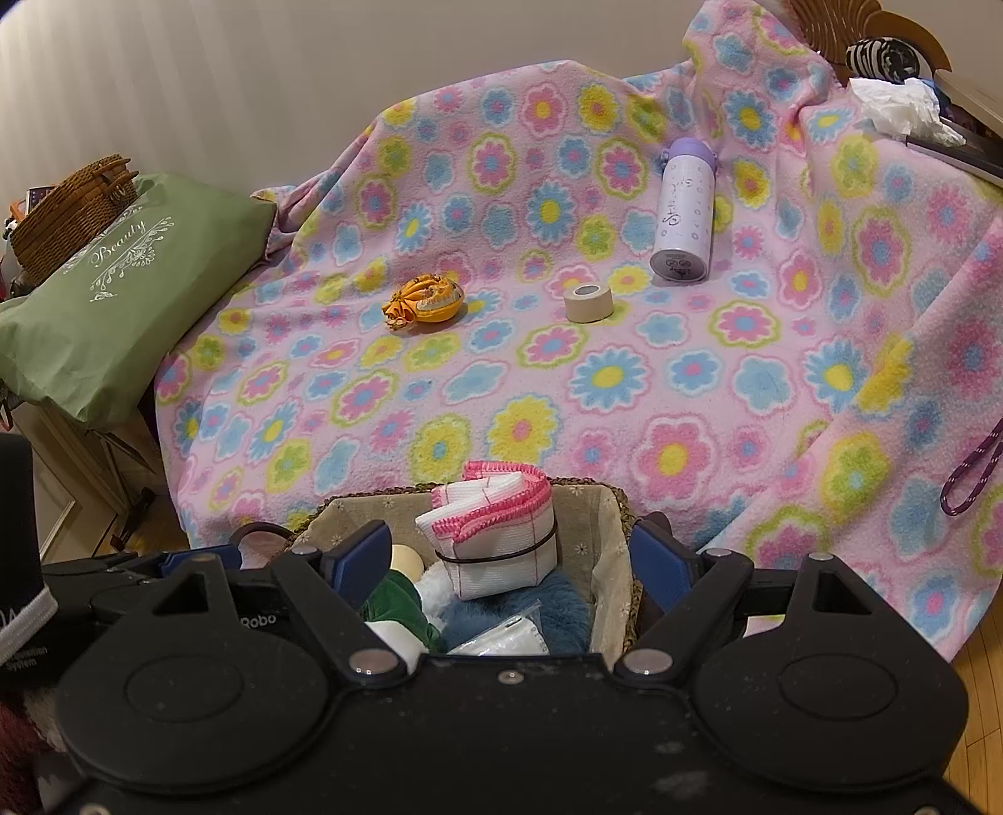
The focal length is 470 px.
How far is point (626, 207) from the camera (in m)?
0.516
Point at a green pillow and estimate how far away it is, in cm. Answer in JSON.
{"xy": [217, 233], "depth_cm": 55.8}
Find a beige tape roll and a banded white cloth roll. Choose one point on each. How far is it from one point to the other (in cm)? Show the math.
Beige tape roll: at (590, 301), depth ~ 43.4 cm
Banded white cloth roll: at (499, 510), depth ~ 27.1 cm
Difference across the image ~ 18.3 cm
Depth difference = 43.4 - 27.1 = 16.3 cm
Total distance = sqrt(difference across the image**2 + depth difference**2) = sqrt(18.3**2 + 16.3**2) = 24.5 cm
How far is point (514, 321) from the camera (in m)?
0.486
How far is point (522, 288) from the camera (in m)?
0.544
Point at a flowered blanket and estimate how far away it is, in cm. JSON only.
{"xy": [795, 403], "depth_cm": 29.4}
